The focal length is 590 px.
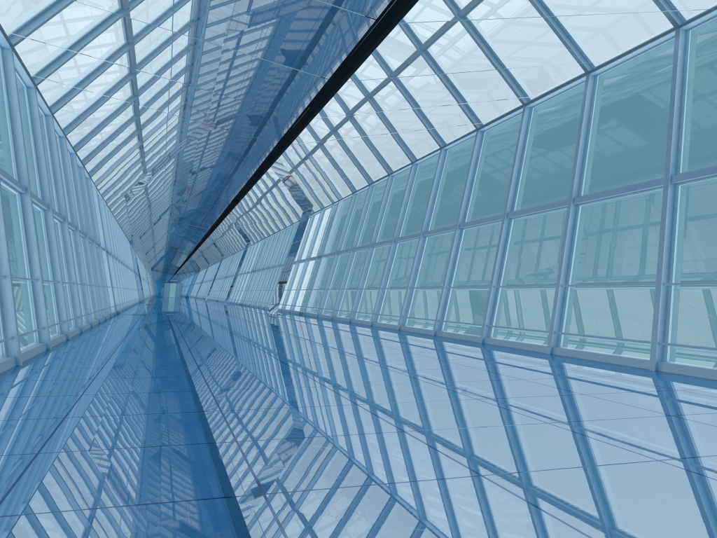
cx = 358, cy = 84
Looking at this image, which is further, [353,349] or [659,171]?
[659,171]

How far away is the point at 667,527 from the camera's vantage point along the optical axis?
2.14 meters

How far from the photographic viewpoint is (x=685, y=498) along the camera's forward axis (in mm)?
2461

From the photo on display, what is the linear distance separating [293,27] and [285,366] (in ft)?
12.8

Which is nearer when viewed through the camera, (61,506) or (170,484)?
(61,506)

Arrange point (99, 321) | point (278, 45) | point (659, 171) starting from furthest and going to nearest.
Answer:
point (659, 171) > point (99, 321) > point (278, 45)

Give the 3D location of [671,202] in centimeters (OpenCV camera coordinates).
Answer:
(397, 150, 753)

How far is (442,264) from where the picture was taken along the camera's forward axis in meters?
34.0

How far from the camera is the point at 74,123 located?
44.2 feet

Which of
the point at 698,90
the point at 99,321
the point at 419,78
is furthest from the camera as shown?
the point at 698,90

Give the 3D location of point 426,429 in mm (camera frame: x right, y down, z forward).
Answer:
(420, 2142, 3683)

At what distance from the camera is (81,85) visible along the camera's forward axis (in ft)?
35.0

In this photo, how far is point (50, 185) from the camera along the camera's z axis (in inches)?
829

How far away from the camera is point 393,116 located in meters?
10.9

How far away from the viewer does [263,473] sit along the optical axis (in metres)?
2.75

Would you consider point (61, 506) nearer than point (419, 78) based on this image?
Yes

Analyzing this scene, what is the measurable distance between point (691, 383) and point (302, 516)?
510 cm

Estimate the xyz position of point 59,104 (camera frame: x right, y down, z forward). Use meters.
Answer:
(-6.12, 0.41, 12.16)

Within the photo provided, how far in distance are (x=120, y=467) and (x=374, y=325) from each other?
13.6m

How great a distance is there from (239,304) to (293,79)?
36.3 metres

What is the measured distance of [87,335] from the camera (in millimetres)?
11282

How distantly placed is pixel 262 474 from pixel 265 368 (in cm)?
415

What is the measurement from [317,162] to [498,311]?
25653mm
